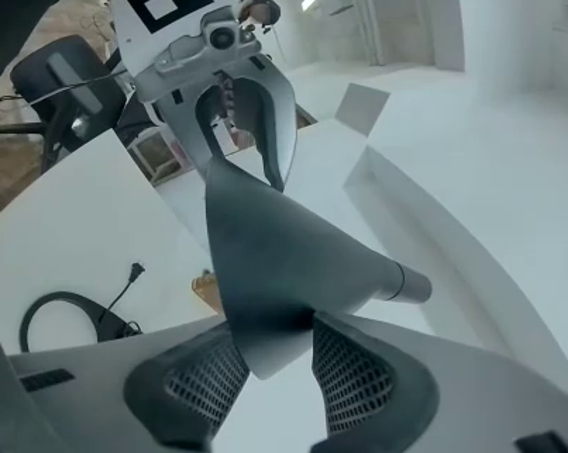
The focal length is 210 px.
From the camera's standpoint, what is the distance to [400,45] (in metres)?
2.10

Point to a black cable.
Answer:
(69, 314)

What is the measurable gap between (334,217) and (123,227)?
0.70 metres

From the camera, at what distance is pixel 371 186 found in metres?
0.88

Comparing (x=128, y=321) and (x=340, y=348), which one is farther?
(x=128, y=321)

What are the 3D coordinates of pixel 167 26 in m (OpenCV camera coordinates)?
(-0.075, -0.124, 0.090)

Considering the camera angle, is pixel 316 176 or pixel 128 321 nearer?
pixel 128 321

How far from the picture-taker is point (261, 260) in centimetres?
10.0

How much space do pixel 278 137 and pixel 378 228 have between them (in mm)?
671

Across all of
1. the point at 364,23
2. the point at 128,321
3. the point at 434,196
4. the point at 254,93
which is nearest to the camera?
the point at 254,93

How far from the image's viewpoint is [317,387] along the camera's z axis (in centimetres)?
45.2

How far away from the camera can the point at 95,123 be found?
565 millimetres

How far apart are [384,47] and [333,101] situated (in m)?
1.76

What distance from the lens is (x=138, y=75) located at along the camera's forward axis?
0.12 m

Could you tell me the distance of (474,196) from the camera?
1.542 ft

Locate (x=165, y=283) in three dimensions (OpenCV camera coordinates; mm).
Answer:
(-284, 141, 473)

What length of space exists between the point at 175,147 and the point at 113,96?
593 mm

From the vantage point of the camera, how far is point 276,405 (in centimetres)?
44.5
